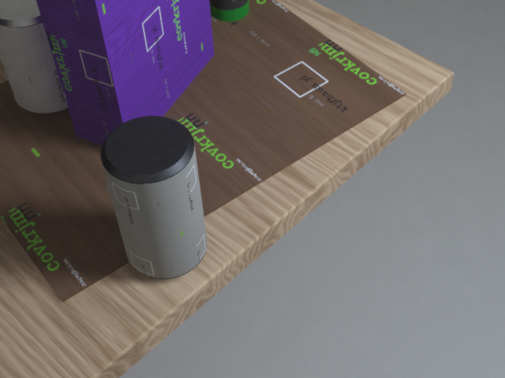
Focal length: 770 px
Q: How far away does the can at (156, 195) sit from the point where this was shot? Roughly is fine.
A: About 53 cm
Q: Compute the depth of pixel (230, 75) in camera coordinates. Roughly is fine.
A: About 77 cm
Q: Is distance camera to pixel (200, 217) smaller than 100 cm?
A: Yes
